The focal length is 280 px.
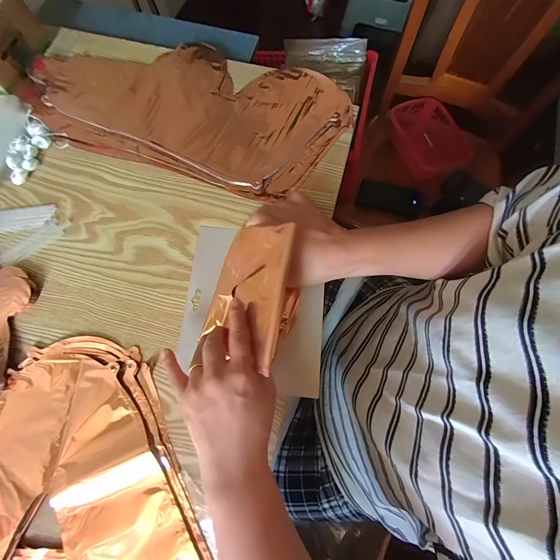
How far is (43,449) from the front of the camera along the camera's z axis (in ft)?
0.981

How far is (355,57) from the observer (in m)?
0.739

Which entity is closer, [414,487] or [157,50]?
[414,487]

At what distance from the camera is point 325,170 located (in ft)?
1.284

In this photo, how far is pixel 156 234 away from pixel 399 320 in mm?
337

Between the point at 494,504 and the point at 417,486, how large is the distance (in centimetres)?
6.4

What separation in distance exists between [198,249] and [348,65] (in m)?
0.695

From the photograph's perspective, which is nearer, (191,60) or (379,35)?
(191,60)

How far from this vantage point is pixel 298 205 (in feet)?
1.081

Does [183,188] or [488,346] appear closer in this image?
[488,346]

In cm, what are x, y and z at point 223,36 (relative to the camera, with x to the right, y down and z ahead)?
(-10.0, -42.8, 49.6)

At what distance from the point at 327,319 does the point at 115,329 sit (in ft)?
1.176

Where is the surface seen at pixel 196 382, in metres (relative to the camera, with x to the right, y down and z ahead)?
(-0.075, 0.092, 0.253)

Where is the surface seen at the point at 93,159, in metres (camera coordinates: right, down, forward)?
(-0.266, -0.172, 0.404)

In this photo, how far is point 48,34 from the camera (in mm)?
458

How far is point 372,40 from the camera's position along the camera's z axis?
5.302 feet

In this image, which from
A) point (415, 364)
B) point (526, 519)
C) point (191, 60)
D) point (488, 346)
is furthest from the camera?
point (191, 60)

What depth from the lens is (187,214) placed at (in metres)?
0.377

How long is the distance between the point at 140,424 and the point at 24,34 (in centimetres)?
59.1

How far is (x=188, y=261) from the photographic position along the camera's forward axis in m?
0.359

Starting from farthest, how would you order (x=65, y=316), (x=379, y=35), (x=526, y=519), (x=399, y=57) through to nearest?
(x=379, y=35) > (x=399, y=57) > (x=65, y=316) > (x=526, y=519)

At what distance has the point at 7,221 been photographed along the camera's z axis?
380 millimetres

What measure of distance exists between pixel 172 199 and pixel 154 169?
0.056m
